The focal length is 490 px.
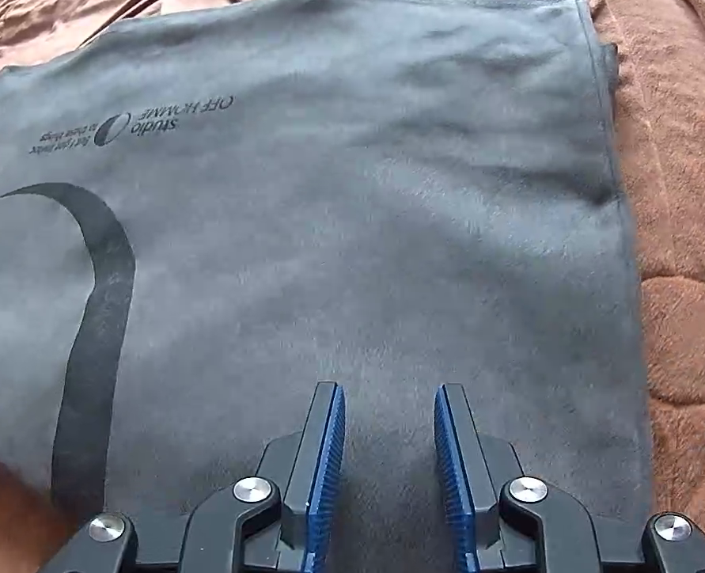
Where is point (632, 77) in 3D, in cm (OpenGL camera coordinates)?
(15.5, 11.7, -23.2)

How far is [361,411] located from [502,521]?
0.061 m

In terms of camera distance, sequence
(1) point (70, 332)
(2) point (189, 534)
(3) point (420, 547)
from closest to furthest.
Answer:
(2) point (189, 534) → (3) point (420, 547) → (1) point (70, 332)

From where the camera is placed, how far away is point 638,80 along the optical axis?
0.755 ft

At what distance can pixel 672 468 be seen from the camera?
0.452 feet

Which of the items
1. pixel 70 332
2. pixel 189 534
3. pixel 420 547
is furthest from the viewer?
pixel 70 332

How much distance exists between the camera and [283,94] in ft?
0.717

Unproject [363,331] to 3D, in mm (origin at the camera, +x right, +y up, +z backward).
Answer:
(3, -13, -149)

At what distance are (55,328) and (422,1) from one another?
244 millimetres

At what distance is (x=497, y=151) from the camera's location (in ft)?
0.590

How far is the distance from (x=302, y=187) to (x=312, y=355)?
0.068m

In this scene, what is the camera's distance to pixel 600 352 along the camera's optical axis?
13.6cm

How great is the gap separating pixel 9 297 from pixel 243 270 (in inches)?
4.45

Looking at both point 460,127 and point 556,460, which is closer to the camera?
point 556,460

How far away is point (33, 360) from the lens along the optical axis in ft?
0.529

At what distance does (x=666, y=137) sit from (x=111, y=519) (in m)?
0.264

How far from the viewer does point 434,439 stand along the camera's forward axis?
0.130 meters

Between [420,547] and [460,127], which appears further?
[460,127]

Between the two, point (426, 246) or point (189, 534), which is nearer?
point (189, 534)

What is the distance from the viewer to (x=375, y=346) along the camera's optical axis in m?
0.147

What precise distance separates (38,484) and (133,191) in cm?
12.7

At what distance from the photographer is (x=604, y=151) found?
17.0 cm

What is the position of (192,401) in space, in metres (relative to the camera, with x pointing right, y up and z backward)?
(-0.048, -0.035, -0.144)
